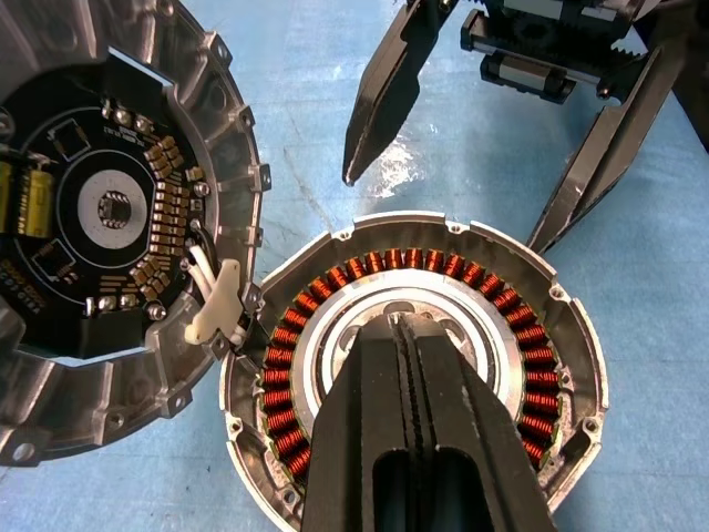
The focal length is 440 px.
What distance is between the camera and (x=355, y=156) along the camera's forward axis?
16.7 cm

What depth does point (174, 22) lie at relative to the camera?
0.10 m

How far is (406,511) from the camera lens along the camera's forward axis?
6.3 cm

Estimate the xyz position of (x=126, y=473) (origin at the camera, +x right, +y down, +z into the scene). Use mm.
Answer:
(-76, 67, 146)

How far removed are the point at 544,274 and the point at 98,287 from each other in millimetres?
113

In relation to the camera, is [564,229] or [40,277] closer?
[40,277]

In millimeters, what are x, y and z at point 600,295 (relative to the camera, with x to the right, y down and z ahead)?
(88, 8, 153)

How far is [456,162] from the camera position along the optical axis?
0.627 ft

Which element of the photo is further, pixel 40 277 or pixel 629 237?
pixel 629 237

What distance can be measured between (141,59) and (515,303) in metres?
0.11

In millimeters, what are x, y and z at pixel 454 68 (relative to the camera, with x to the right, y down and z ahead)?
(54, -109, 229)

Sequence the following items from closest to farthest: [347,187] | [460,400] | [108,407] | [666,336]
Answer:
1. [460,400]
2. [108,407]
3. [666,336]
4. [347,187]

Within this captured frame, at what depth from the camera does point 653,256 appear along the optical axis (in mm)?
160

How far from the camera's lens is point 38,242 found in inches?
3.35

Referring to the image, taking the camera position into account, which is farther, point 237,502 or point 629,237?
point 629,237

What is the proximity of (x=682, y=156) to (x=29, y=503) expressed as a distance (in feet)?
0.93

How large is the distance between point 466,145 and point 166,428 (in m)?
0.17

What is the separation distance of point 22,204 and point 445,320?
3.98 inches

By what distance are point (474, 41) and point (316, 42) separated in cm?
12.4

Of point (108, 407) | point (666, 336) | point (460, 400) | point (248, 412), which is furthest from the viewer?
point (666, 336)

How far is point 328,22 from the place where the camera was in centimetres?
27.2

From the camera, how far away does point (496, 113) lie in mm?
206

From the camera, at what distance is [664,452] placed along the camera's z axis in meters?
0.13
